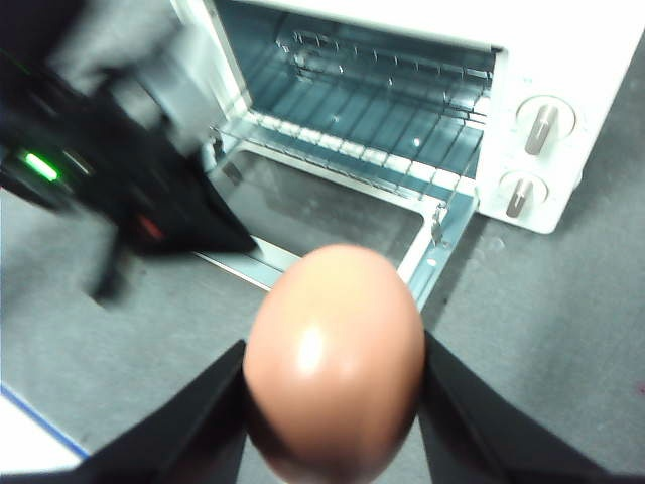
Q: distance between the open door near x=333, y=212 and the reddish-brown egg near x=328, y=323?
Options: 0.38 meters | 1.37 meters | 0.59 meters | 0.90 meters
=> 0.38 meters
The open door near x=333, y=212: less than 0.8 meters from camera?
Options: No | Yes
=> Yes
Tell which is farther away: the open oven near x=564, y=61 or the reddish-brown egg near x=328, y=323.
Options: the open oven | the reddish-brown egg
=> the open oven
